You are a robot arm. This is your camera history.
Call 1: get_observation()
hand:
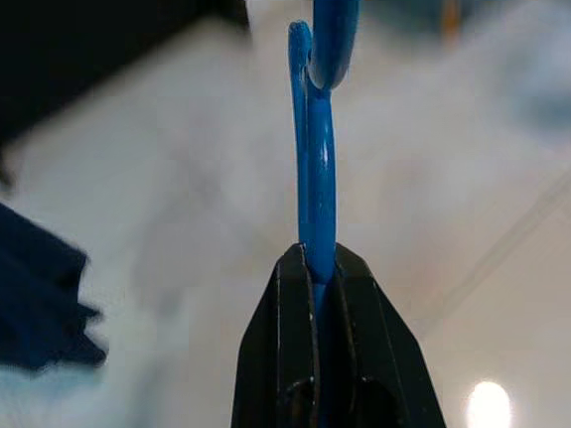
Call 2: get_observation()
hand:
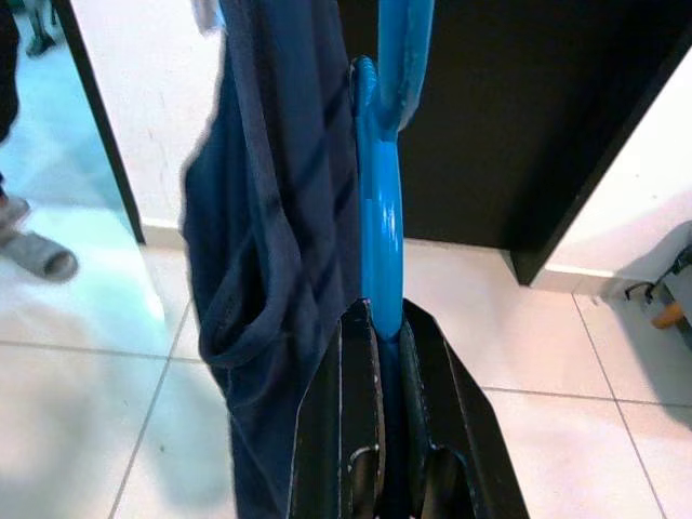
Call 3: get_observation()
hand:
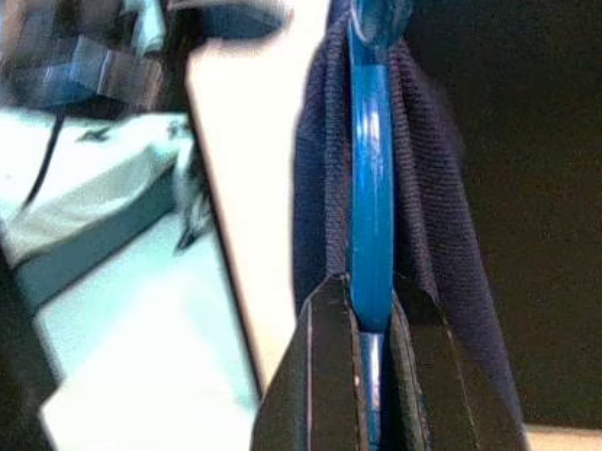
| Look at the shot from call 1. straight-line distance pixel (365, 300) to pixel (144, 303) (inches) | 31.9 |
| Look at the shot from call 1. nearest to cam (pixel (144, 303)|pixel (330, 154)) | pixel (330, 154) |
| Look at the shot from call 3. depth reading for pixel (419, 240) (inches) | 4.4 |
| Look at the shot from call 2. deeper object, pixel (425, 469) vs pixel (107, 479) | pixel (107, 479) |
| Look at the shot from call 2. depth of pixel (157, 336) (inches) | 40.0 |
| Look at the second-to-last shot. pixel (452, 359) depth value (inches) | 3.1 |
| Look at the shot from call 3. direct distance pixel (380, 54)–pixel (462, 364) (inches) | 2.1 |
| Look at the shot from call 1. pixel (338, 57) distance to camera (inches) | 2.8 |
